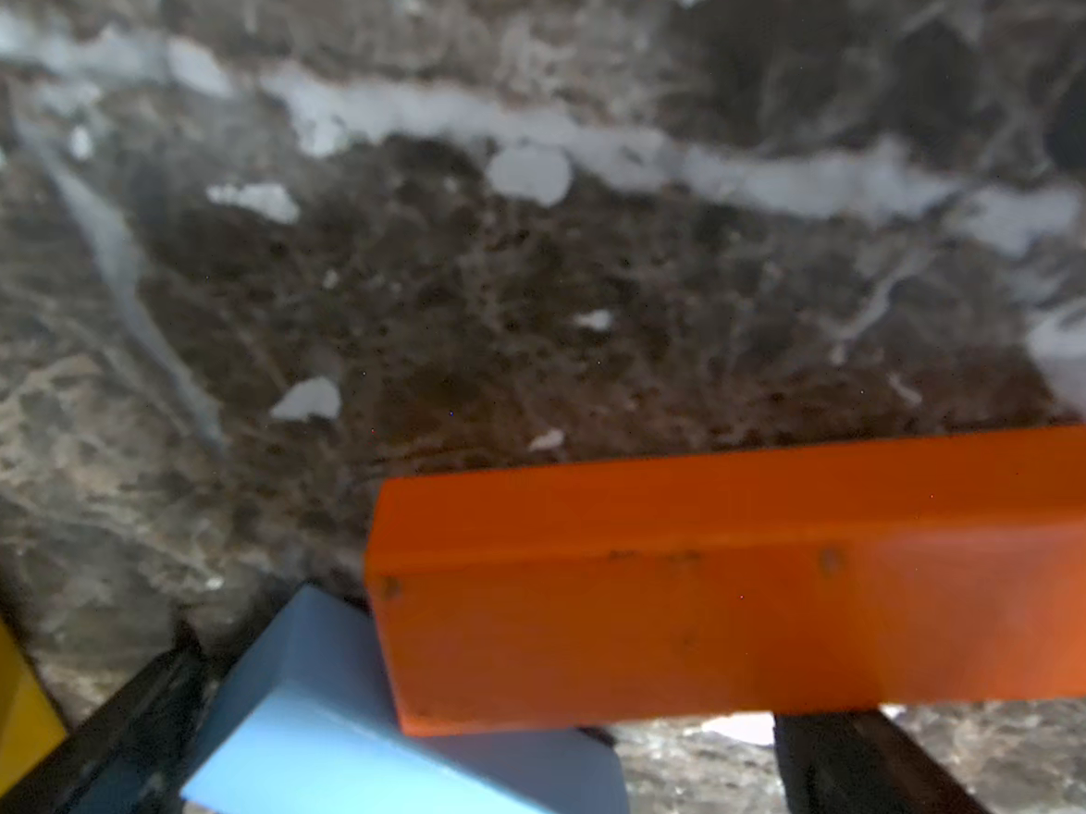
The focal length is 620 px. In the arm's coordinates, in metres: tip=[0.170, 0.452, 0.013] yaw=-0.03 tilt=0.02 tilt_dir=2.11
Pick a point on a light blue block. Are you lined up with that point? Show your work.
Light blue block: at (310, 765)
Spot straight below the gripper: (487, 672)
Offset right in the image ≈ -0.023 m
Offset up in the image ≈ 0.003 m
Image right, in the arm's axes = (cos(yaw), sin(yaw)) = (cos(-0.03), sin(-0.03)) = (1.000, -0.030)
Image up, in the arm's axes = (-sin(yaw), cos(yaw)) = (0.030, 1.000)
Move = offset right × image right + offset up × image up = -0.023 × (1.000, -0.030) + 0.003 × (0.030, 1.000) = (-0.023, 0.004) m
Target = tip + move = (0.170, 0.452) + (-0.023, 0.004) = (0.147, 0.456) m
Length of the move = √((-0.023)² + 0.004²) = 0.023 m
Lined up (within 0.02 m)? 0.023 ≥ 0.02, so no
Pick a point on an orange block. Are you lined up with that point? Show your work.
Orange block: at (957, 569)
Spot straight below the gripper: (487, 672)
Offset right in the image ≈ 0.049 m
Offset up in the image ≈ 0.037 m
Image right, in the arm's axes = (cos(yaw), sin(yaw)) = (cos(-0.03), sin(-0.03)) = (1.000, -0.030)
Image up, in the arm's axes = (-sin(yaw), cos(yaw)) = (0.030, 1.000)
Move = offset right × image right + offset up × image up = 0.049 × (1.000, -0.030) + 0.037 × (0.030, 1.000) = (0.050, 0.036) m
Target = tip + move = (0.170, 0.452) + (0.050, 0.036) = (0.220, 0.488) m
Length of the move = √(0.050² + 0.036²) = 0.062 m
Lined up (within 0.02 m)? 0.062 ≥ 0.02, so no
